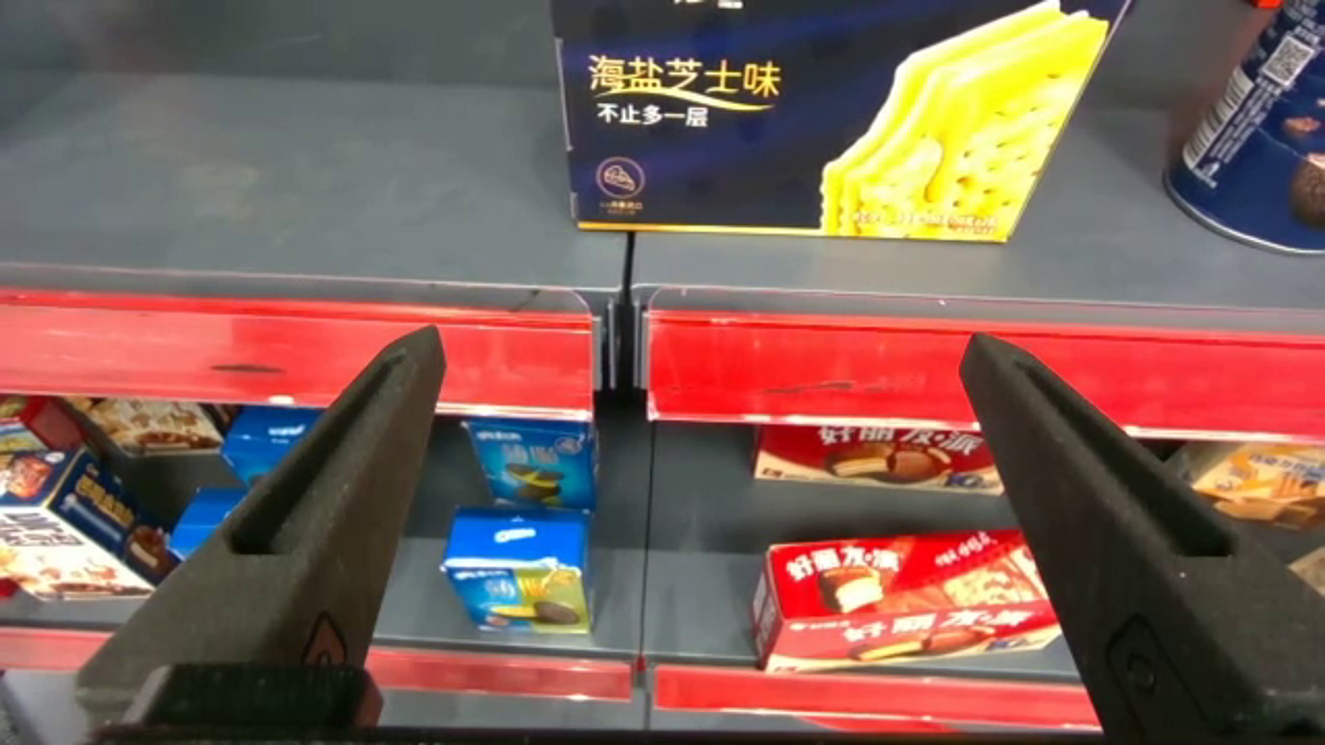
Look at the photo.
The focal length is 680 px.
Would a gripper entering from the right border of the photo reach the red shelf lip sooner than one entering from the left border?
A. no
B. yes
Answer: A
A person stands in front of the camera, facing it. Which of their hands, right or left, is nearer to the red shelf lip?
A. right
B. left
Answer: A
